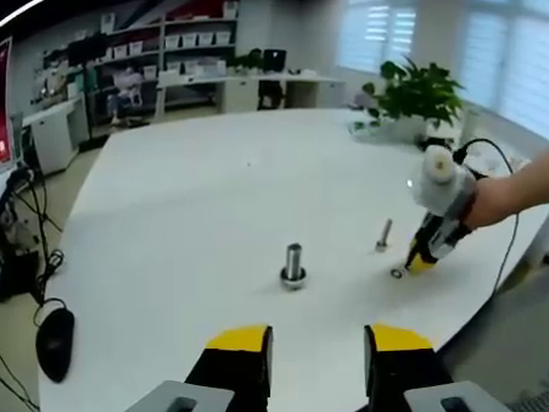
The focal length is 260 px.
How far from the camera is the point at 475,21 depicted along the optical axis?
1496mm

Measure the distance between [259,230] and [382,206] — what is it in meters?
0.27

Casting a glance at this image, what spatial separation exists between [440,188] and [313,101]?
3417 mm

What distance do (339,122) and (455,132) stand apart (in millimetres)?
643

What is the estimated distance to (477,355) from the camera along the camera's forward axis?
0.717 feet

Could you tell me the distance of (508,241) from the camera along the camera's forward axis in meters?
0.41

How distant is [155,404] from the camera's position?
0.05m

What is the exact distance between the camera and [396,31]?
2.49m

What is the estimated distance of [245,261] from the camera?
38.6 cm

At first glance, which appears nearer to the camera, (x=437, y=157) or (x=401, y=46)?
(x=437, y=157)

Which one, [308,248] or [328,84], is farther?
[328,84]

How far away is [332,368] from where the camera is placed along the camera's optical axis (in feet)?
0.80

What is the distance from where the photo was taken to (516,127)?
4.806 feet

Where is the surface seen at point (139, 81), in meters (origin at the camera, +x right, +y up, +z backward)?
(-2.544, 2.233, -3.850)

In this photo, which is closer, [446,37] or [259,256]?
[259,256]

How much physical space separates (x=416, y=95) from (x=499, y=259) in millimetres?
672

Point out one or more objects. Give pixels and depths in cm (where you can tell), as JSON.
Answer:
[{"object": "thick stud", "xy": [293, 265], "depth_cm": 32.5}, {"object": "white bench", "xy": [189, 220], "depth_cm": 47.0}, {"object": "potted plant", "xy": [420, 95], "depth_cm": 77.9}, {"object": "thinner stud", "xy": [382, 240], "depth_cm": 39.5}, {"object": "black mouse", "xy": [54, 344]}]

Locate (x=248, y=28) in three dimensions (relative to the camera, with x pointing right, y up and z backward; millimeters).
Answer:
(-647, 3482, -4240)
